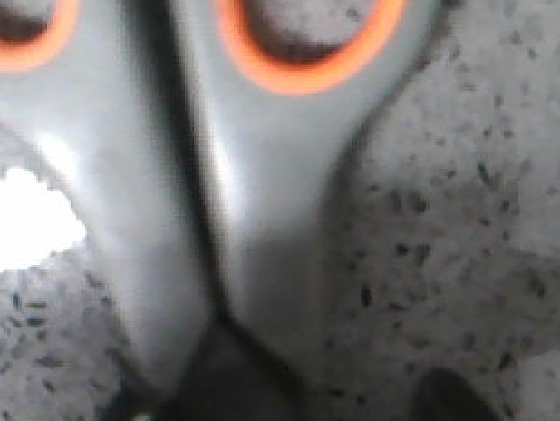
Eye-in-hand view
What's the distance to the scissors seen at 222,247 from the camera position (millimetres)? Roughly is fine. Reply in plain English.
=> Roughly 109 millimetres from the viewpoint.
How far off is the spot at pixel 129,153 from whoever took this picture (millimetres)? Roughly is fine. Reply in plain English.
=> Depth: 107 millimetres.
What's the camera depth reading for the spot at pixel 390,369 (millimetres)? Roughly is fine. Reply in plain English.
=> Estimated at 123 millimetres.
How far away does the spot at pixel 51,220 sit from the point where this was shot (millimetres)? Roughly is fine. Reply in plain English.
=> Somewhere near 118 millimetres.
Need depth of the spot at pixel 539,215 from the camera. Use millimetres. Roughly is fine. Reply in plain English.
=> It's roughly 119 millimetres from the lens.
Checking: how far is the spot at pixel 325,51 from my camera right now (millimetres)? Roughly is fine. Reply in plain English.
=> It's roughly 113 millimetres from the lens.
Give me the depth of the spot at pixel 305,162. Use millimetres. Roughly is fine. Reply in plain English.
=> That's 106 millimetres.
